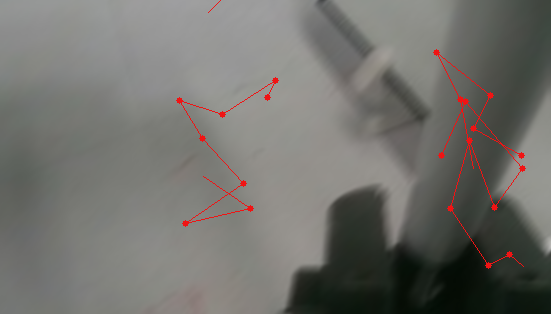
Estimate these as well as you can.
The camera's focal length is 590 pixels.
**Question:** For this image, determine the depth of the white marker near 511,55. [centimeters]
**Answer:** about 5.4 cm

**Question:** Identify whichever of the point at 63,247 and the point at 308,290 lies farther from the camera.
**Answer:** the point at 63,247

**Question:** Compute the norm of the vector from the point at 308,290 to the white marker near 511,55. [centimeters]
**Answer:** about 4.6 cm

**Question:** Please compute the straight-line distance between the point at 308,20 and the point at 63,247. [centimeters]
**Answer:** about 18.1 cm

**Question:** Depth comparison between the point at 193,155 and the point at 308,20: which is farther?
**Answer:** the point at 308,20

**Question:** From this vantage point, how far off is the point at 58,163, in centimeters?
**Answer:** about 31.2 cm

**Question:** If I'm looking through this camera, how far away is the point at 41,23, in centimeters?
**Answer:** about 42.7 cm

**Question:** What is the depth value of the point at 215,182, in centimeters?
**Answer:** about 27.0 cm

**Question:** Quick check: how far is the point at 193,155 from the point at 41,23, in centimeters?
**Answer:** about 20.1 cm

